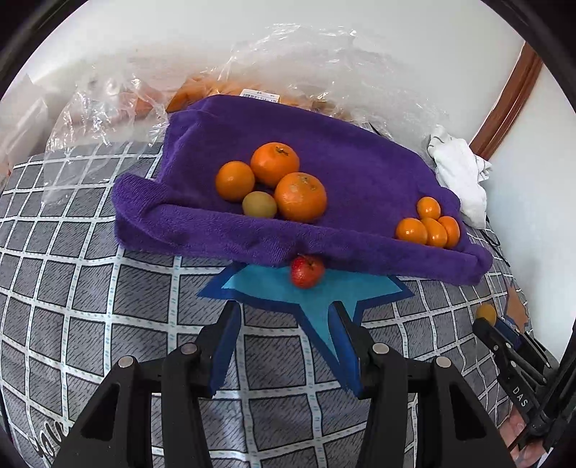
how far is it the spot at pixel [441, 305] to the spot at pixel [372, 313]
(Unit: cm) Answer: Roughly 9.7 cm in a straight line.
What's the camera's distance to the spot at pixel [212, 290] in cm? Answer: Roughly 13.4 cm from the viewpoint.
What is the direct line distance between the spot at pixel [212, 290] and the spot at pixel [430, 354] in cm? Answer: approx 18.9 cm
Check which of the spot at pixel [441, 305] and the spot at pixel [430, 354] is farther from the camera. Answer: The spot at pixel [441, 305] is farther.
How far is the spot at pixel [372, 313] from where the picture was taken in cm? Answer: The camera is 16.0 cm from the spot at pixel [372, 313].
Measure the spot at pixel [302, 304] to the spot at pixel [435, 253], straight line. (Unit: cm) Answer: Close to 13.2 cm.
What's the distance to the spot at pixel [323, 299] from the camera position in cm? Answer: 15.5 cm, roughly.
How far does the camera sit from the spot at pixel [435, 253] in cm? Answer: The spot at pixel [435, 253] sits about 16.9 cm away.
